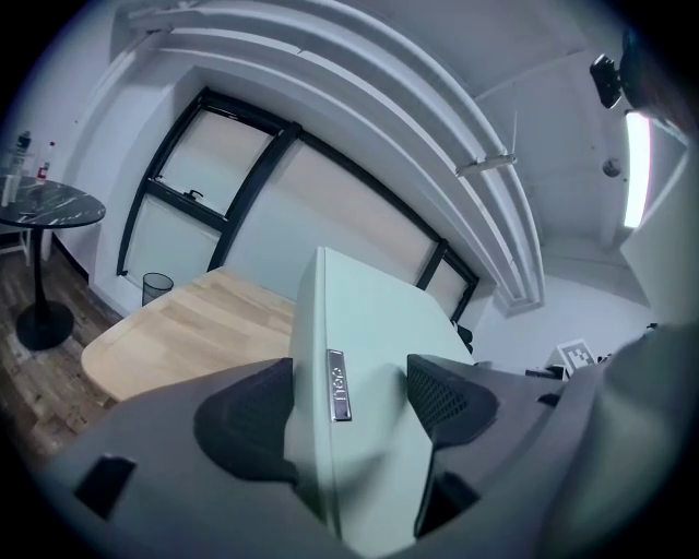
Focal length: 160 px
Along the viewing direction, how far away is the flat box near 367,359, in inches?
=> About 3.7 in.
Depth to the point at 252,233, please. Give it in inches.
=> About 39.8 in.
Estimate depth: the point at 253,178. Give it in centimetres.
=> About 86.6 cm.
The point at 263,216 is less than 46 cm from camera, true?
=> No.
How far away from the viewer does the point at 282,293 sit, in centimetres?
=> About 116.1 cm.
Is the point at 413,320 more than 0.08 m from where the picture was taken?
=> Yes.
